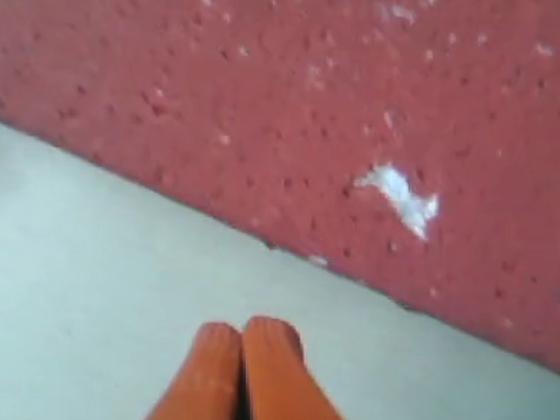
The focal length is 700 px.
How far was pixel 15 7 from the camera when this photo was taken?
0.492 ft

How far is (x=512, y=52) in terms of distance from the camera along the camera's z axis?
0.144 metres

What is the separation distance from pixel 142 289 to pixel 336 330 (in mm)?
54

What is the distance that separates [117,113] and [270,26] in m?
0.037

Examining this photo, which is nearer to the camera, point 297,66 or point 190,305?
point 297,66

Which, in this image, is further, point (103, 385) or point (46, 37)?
point (103, 385)

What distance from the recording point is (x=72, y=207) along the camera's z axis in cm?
19.6

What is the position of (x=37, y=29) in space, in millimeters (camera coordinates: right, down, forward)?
(-52, -39, 149)

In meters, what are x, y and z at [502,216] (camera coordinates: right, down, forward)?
(0.044, 0.001, 0.141)

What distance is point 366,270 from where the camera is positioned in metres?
0.141

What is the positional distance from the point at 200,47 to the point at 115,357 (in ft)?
0.303

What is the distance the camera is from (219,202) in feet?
0.471

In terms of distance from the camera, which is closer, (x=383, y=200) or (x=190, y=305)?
(x=383, y=200)

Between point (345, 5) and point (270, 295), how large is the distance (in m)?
0.082

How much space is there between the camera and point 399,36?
0.474 feet

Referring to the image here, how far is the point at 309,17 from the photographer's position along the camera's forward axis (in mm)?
146

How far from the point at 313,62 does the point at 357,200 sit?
30 mm

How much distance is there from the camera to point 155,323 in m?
0.193

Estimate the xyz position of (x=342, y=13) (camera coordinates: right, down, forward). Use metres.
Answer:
(0.013, -0.041, 0.145)

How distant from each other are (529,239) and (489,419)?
2.64 inches

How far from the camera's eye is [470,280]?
0.460 ft
